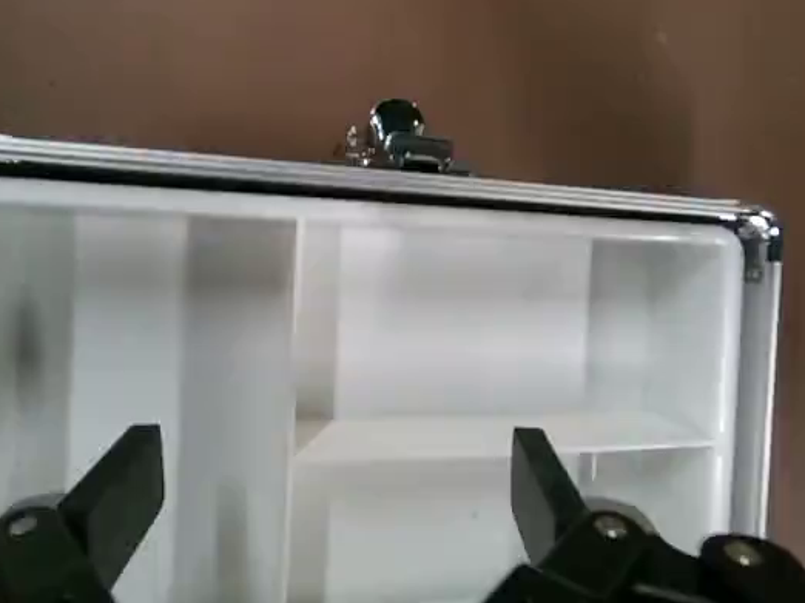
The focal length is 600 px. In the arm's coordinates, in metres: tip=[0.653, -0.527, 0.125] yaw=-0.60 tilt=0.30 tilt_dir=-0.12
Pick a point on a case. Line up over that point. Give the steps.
Case: pixel (336, 335)
Spot straight below the gripper: (315, 398)
Offset right in the picture: about 0.008 m
Offset up in the picture: about 0.021 m
Picture right, in the arm's axes = (cos(yaw), sin(yaw)) = (cos(-0.60), sin(-0.60)) = (0.825, -0.565)
Picture up, in the arm's axes = (-sin(yaw), cos(yaw)) = (0.565, 0.825)
Move = offset right * picture right + offset up * picture up = 0.008 * (0.825, -0.565) + 0.021 * (0.565, 0.825) = (0.018, 0.013) m
New position = tip + move = (0.653, -0.527) + (0.018, 0.013) = (0.671, -0.514) m
Distance to move = sqrt(0.018^2 + 0.013^2) = 0.022 m
Lined up before moving (within 0.02 m)? 0.022 >= 0.02, so no
